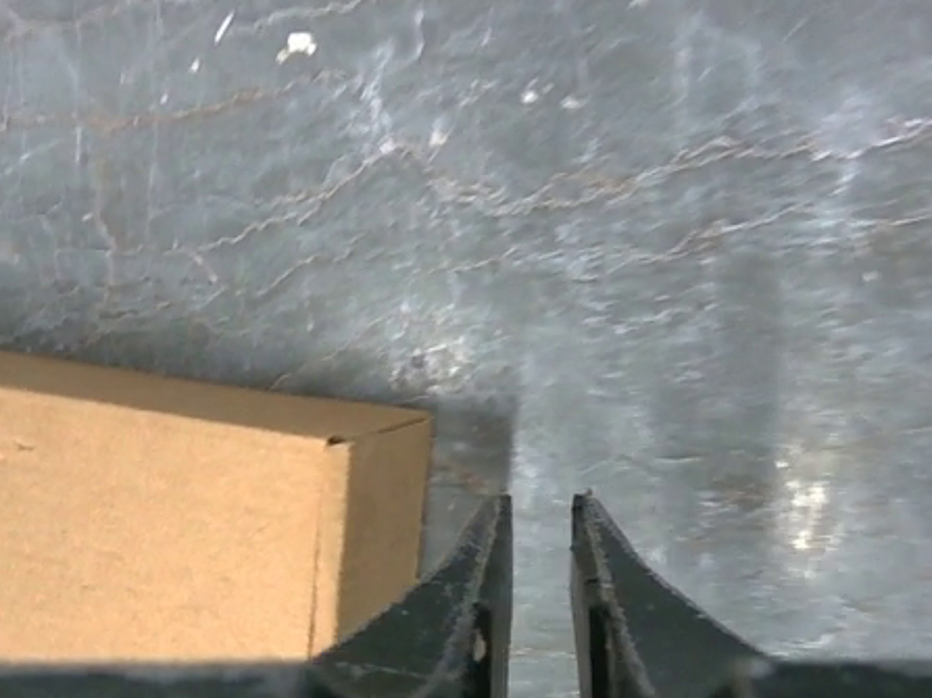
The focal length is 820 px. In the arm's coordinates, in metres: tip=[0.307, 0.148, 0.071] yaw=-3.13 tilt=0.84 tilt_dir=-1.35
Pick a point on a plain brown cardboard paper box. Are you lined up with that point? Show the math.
Plain brown cardboard paper box: at (88, 513)
Spot straight below the gripper: (592, 475)
Offset right in the image ~ -0.104 m
Offset up in the image ~ -0.004 m
Image right, in the arm's axes = (cos(yaw), sin(yaw)) = (cos(-3.13), sin(-3.13)) = (-1.000, -0.012)
Image up, in the arm's axes = (-sin(yaw), cos(yaw)) = (0.012, -1.000)
Move = offset right * image right + offset up * image up = -0.104 * (-1.000, -0.012) + (-0.004) * (0.012, -1.000) = (0.104, 0.005) m
New position = tip + move = (0.307, 0.148) + (0.104, 0.005) = (0.411, 0.153) m
Distance to move = sqrt(0.104**2 + 0.005**2) = 0.104 m
Lined up (within 0.02 m)? 0.104 >= 0.02, so no
